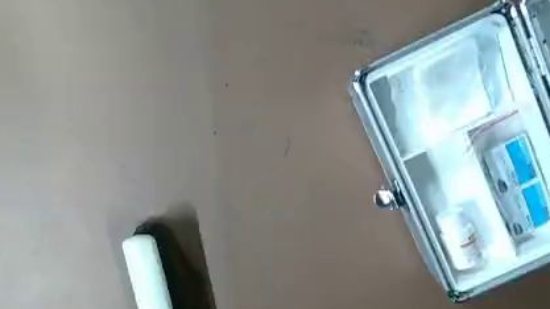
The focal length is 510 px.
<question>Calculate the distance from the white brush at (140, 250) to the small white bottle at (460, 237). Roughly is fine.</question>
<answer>14 inches</answer>
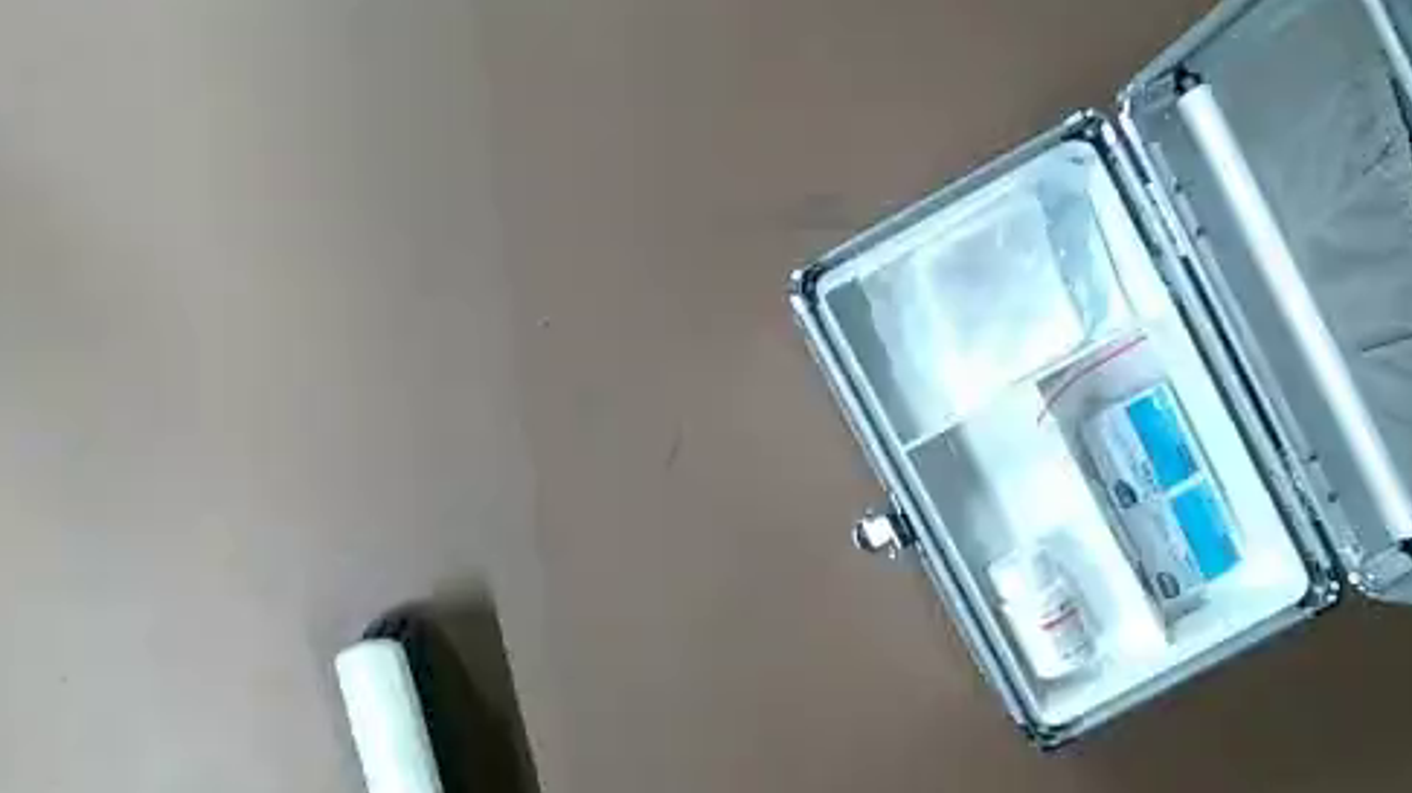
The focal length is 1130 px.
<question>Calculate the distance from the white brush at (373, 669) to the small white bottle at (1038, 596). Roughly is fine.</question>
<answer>14 inches</answer>
